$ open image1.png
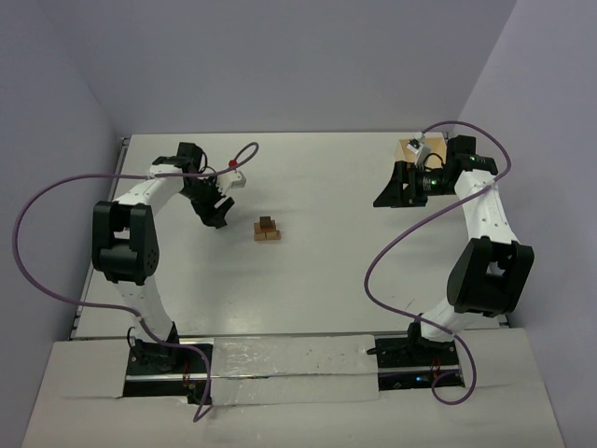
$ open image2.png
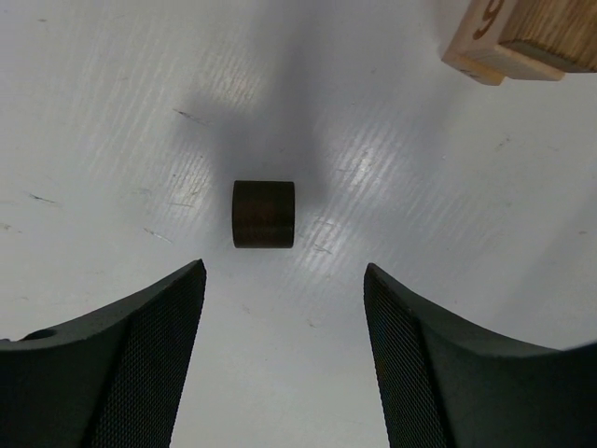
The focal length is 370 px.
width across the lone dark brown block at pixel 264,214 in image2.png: 28 millimetres.
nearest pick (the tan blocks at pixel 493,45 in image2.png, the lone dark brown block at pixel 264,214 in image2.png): The tan blocks.
